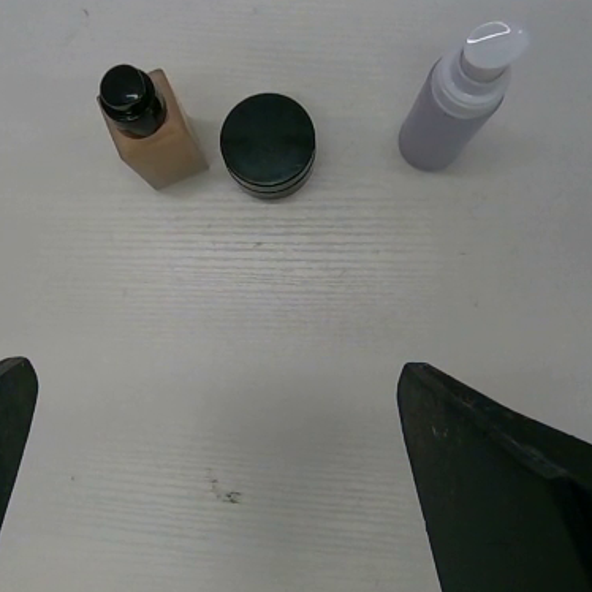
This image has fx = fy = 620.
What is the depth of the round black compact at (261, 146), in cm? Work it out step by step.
True size ≈ 4.4 cm
Edges: (220, 146), (315, 146)
Size in pixels = 315 - 220 = 95 px
Distance = focal length * true size / size in pixels = 620 * 4.4 / 95 = 28.7 cm
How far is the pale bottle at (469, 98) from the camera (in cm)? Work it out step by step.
True size ≈ 2.9 cm
Edges: (426, 76), (494, 111)
Size in pixels = sqrt((494 - 426)^2 + (111 - 76)^2) = 76 px
Distance = focal length * true size / size in pixels = 620 * 2.9 / 76 = 23.7 cm
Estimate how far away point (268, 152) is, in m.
0.285
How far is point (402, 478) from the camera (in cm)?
30.7
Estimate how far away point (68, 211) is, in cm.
32.8
